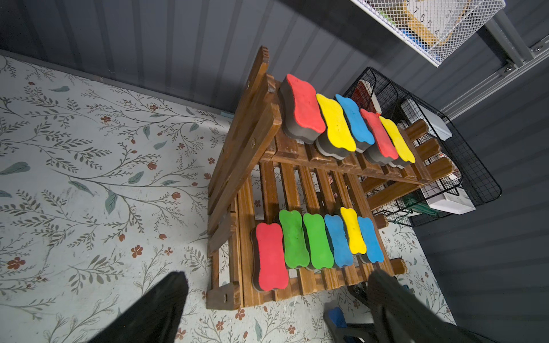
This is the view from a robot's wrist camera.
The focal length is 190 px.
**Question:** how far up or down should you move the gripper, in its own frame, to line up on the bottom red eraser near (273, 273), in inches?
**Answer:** 4.1 in down

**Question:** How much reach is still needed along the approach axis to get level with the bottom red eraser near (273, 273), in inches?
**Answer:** ~3.2 in

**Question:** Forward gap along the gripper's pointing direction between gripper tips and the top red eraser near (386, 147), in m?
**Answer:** ~0.152 m

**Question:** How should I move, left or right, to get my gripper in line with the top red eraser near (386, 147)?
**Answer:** right

